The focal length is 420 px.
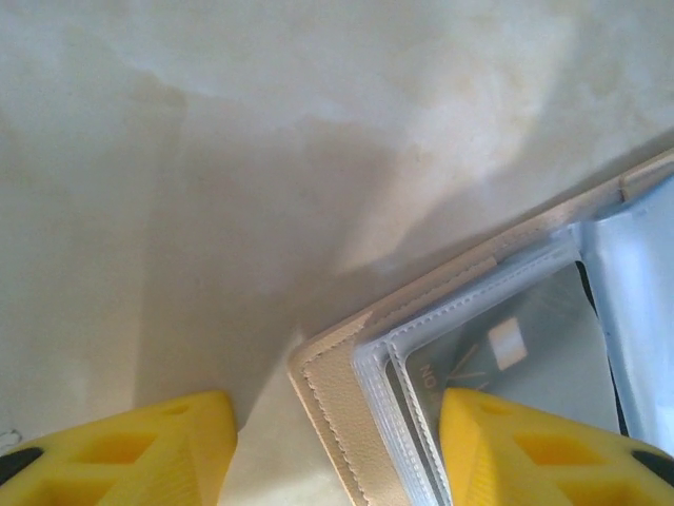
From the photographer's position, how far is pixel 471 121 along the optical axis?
10.2 centimetres

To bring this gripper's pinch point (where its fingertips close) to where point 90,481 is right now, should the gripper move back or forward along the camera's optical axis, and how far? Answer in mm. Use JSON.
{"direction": "back", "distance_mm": 35}

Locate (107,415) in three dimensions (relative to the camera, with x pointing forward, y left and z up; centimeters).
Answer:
(8.6, 4.6, -3.3)

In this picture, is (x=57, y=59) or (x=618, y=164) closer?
(x=57, y=59)

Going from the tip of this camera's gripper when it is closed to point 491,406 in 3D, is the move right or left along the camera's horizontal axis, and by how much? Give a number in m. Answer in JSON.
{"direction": "right", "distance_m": 0.031}

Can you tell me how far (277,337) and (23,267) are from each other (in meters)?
0.052

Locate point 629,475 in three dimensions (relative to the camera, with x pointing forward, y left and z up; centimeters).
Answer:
(5.8, -4.2, -3.1)

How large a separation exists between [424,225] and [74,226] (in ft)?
0.249

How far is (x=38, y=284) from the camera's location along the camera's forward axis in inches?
3.10

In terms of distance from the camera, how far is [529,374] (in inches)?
4.22

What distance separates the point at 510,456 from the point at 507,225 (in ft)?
0.207

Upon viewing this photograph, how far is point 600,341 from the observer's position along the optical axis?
0.114 meters

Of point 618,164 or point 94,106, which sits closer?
point 94,106

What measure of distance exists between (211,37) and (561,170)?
3.69 inches

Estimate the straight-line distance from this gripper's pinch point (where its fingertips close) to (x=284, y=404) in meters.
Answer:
0.012

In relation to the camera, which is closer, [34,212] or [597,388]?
[34,212]

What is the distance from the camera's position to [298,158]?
90 mm

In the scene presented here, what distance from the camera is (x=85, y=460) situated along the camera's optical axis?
0.065m

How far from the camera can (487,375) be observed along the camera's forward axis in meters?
0.105

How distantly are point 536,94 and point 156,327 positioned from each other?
10.8 cm

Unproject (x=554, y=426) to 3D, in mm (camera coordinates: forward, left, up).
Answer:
(72, -39, -30)

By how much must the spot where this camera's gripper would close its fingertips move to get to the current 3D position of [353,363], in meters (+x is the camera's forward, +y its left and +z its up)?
(0.007, -0.005, 0.008)

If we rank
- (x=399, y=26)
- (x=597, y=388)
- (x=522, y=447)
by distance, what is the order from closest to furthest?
(x=522, y=447), (x=399, y=26), (x=597, y=388)

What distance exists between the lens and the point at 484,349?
0.104m

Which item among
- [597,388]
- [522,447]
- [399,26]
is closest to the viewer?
[522,447]

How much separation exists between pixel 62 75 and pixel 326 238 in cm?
6.0

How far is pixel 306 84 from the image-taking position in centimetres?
8.9
